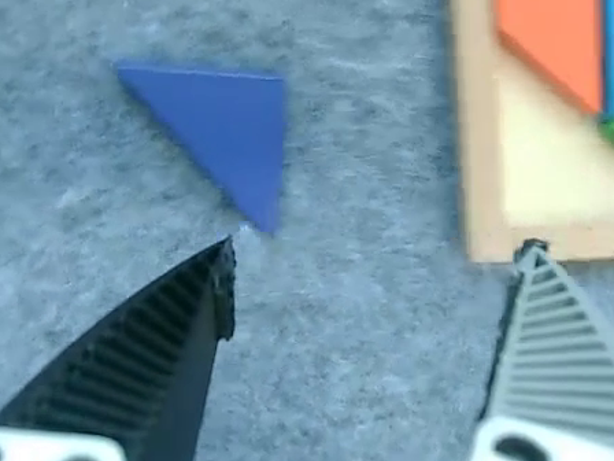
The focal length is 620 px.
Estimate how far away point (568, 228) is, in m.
0.16
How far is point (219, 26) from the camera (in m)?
0.17
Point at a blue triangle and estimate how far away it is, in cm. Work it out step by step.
Position in the image: (225, 117)
Opposite edges: (190, 153), (273, 75)
Apparent size = √((273 - 190)² + (153 - 75)²) = 114 px
True size ≈ 3.1 cm
Distance = focal length · true size / apparent size = 620 · 3.1 / 114 = 16.9 cm
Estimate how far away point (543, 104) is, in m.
0.17
